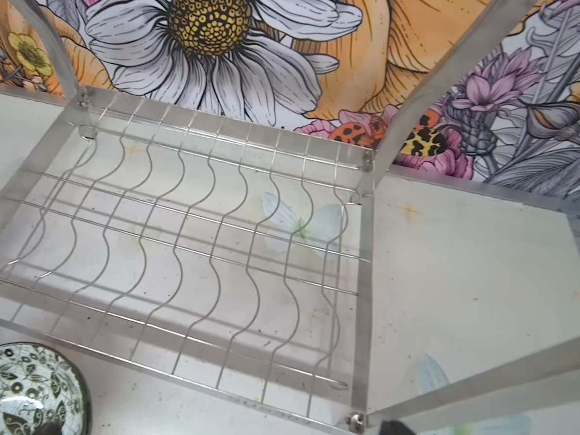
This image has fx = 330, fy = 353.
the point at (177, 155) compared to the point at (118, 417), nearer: point at (118, 417)
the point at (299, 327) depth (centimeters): 33.8
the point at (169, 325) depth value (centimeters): 30.6
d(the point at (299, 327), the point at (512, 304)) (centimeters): 24.3
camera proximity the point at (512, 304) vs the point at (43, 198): point at (43, 198)
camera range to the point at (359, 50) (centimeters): 42.2
